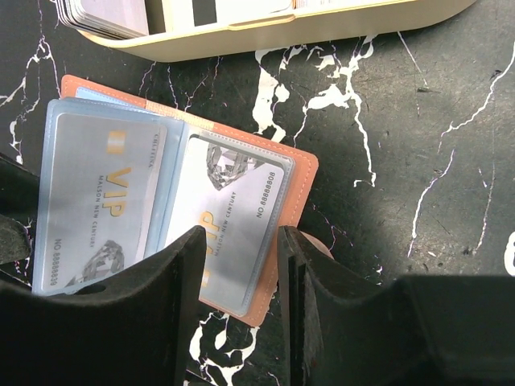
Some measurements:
From the end effector fingertips to the silvery VIP card at (231, 188) it is 3 centimetres.
The left-right offset of the tan tray at (362, 18) with respect to the end effector is 5 centimetres right.
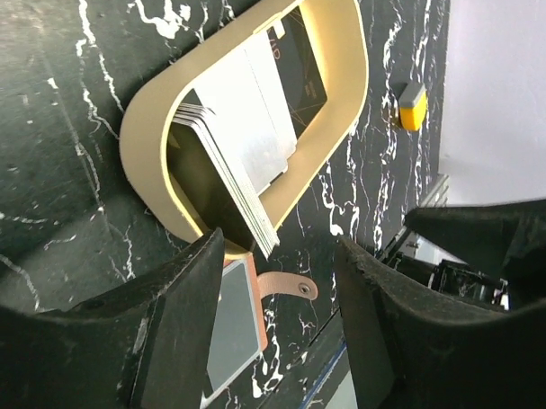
From the end effector fingertips to the tan tray at (326, 0) it is 18 centimetres.
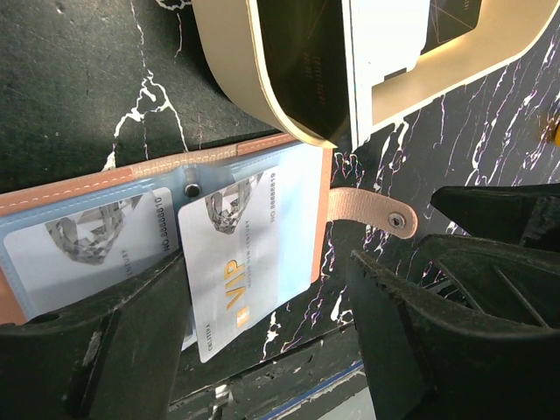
From the end effector fingertips to the tan tray at (510, 26) it is 18 centimetres.
